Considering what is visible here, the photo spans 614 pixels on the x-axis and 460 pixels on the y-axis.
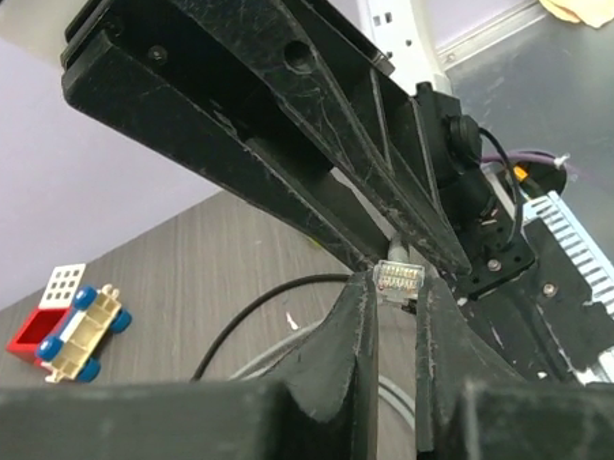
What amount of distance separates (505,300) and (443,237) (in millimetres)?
324

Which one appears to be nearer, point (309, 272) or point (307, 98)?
point (307, 98)

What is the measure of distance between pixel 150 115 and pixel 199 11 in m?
0.03

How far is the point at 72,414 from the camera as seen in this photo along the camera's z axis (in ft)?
0.12

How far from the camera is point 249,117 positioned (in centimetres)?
19.3

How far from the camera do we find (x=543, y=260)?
474 millimetres

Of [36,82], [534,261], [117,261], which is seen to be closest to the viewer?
[534,261]

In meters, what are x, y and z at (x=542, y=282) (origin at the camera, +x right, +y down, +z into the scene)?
(0.194, 0.044, 0.461)

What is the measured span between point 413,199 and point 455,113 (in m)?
0.31

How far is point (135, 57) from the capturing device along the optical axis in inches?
6.68

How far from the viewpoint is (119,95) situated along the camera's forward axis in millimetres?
172

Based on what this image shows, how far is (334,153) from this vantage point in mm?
173

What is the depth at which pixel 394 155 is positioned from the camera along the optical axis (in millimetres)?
186

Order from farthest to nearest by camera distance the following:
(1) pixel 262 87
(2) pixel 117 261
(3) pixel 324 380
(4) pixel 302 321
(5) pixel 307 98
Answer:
1. (2) pixel 117 261
2. (4) pixel 302 321
3. (1) pixel 262 87
4. (5) pixel 307 98
5. (3) pixel 324 380

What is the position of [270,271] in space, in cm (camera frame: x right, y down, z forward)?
(-3.7, 4.5, 66.1)

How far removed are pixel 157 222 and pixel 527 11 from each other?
1.926 feet

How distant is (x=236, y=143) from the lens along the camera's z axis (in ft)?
0.59

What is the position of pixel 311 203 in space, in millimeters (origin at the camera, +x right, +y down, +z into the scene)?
(2, -8, 181)

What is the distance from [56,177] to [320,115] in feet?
2.39

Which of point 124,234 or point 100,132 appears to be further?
point 124,234

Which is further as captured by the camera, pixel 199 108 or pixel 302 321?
pixel 302 321

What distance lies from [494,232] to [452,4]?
1.195 ft

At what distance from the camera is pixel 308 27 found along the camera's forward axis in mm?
185
